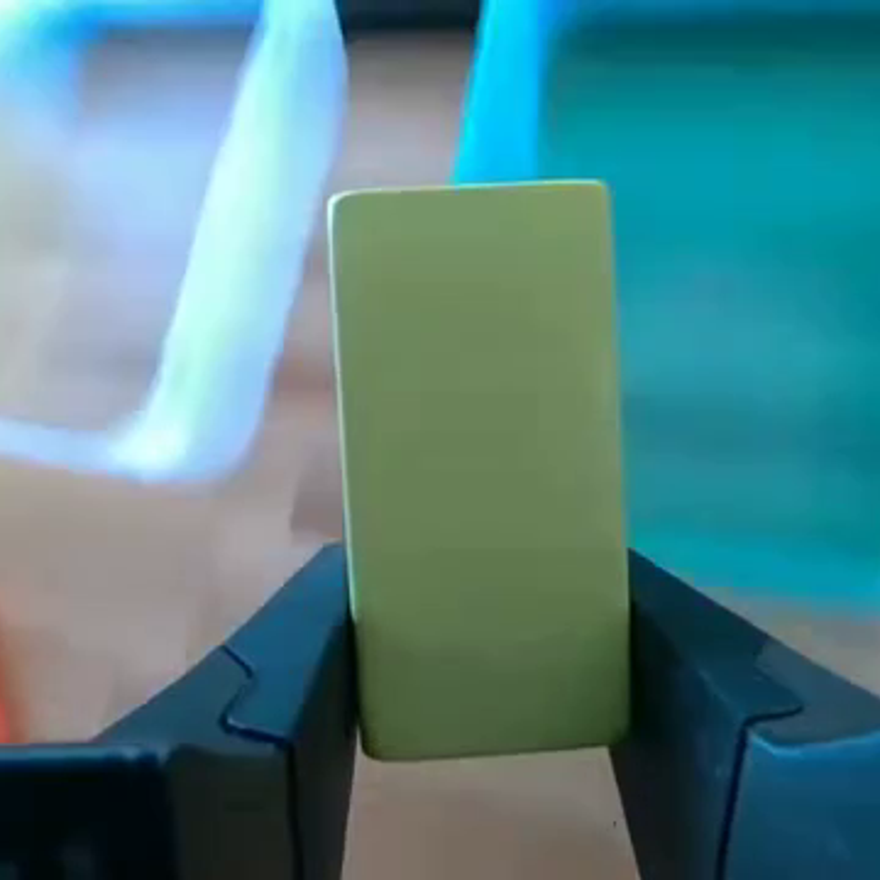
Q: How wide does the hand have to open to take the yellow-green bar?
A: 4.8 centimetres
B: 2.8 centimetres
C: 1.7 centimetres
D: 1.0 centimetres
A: B
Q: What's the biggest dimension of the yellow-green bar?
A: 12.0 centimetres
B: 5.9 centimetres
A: B
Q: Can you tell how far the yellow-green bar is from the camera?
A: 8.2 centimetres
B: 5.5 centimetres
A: A
